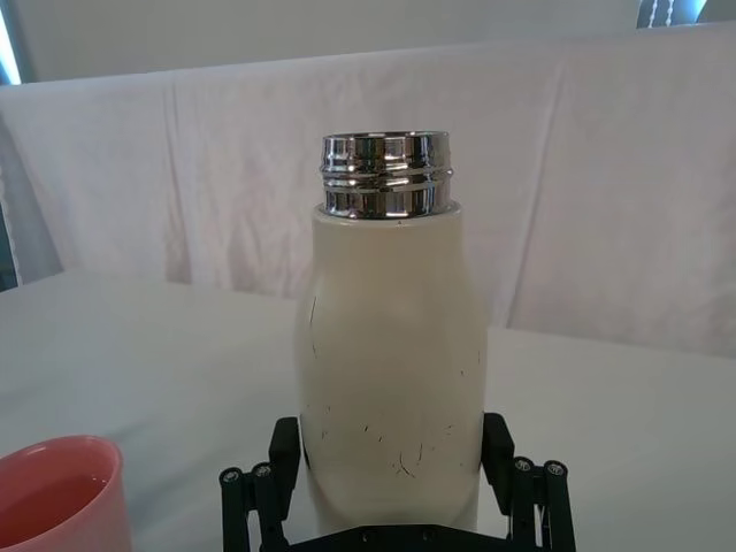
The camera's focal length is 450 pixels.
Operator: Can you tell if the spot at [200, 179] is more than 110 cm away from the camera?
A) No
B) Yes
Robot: A
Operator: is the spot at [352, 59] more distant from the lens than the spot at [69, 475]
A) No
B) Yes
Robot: B
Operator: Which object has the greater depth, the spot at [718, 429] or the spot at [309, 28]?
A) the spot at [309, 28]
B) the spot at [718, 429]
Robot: A
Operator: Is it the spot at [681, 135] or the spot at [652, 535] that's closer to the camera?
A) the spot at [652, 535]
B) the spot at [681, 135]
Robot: A
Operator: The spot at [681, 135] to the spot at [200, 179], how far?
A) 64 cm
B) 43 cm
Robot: A
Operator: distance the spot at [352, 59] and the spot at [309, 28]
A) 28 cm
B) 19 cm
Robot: A
